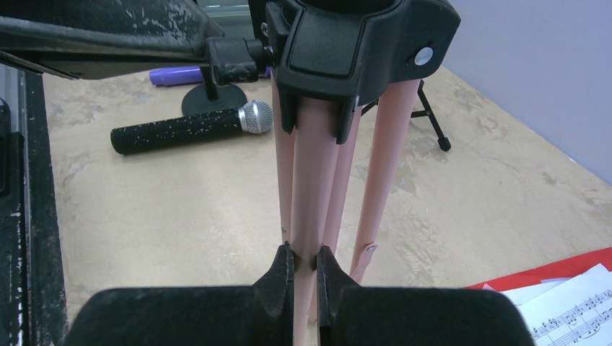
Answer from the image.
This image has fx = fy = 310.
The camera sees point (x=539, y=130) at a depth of 20.4 in.
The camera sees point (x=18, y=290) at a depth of 13.5 in.
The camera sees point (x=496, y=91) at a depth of 22.2 in.
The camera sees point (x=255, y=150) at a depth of 18.9 in.
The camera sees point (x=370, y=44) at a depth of 3.3 in.
